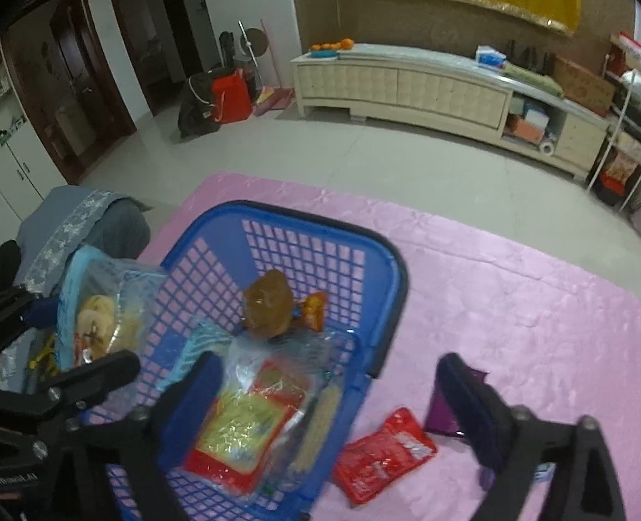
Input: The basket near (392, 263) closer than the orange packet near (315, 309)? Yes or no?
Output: yes
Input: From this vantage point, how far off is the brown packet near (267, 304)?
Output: About 231 millimeters.
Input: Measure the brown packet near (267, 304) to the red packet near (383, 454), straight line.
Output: Straight line: 167 millimeters.
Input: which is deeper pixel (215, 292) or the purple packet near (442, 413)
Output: It would be pixel (215, 292).
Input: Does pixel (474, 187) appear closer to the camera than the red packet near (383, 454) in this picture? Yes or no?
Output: no
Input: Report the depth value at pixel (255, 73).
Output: 1565 millimeters, roughly.
